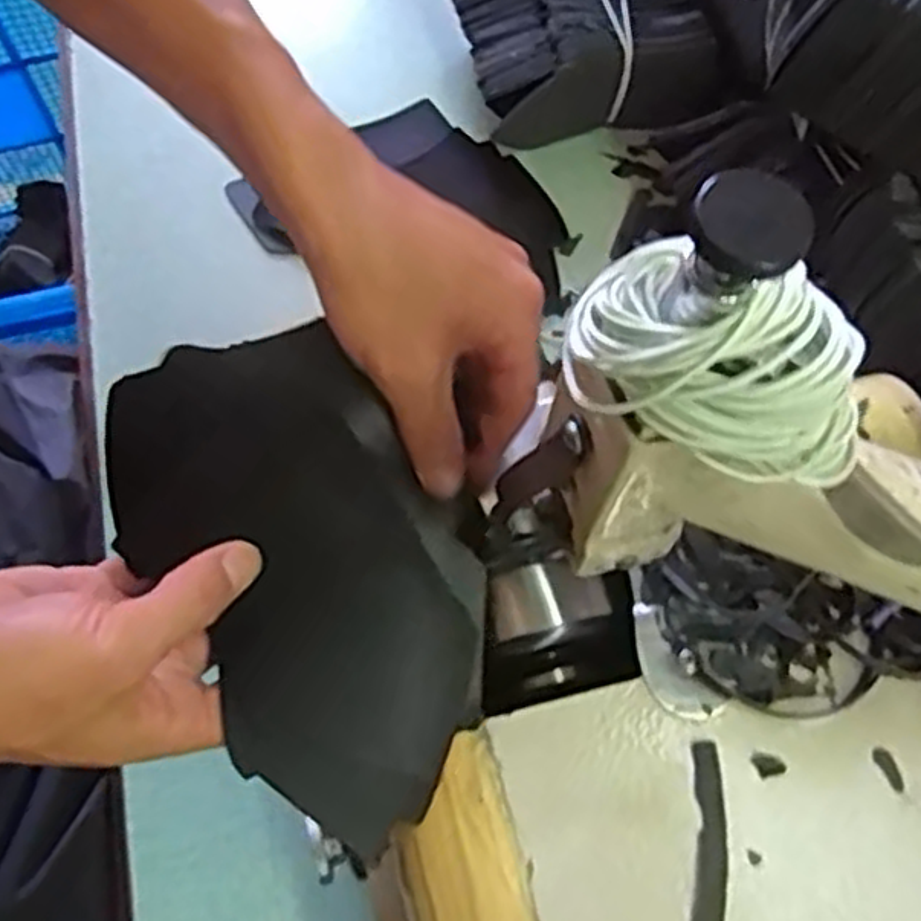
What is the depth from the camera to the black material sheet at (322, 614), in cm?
35.9
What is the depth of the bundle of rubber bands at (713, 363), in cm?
22.6
